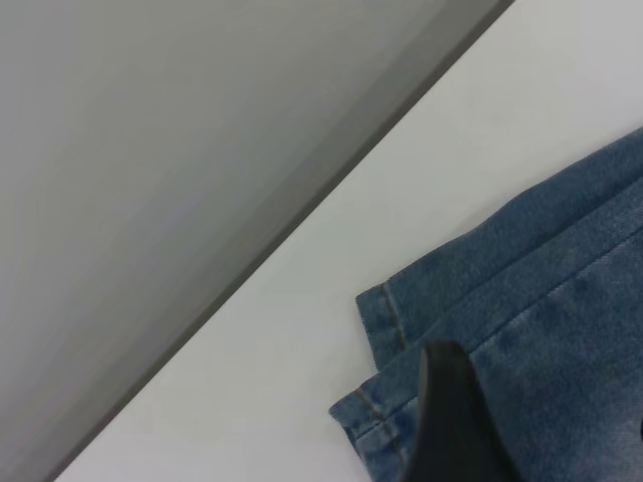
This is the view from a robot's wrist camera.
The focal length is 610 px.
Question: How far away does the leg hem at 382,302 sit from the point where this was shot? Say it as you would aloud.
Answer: Thirty centimetres

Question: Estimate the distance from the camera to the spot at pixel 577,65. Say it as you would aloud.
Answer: Twenty-nine centimetres

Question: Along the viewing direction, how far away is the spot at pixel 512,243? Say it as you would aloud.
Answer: Twenty-eight centimetres

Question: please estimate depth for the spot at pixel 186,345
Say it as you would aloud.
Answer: Thirty-four centimetres

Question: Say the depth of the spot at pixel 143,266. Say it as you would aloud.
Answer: Thirty-eight centimetres

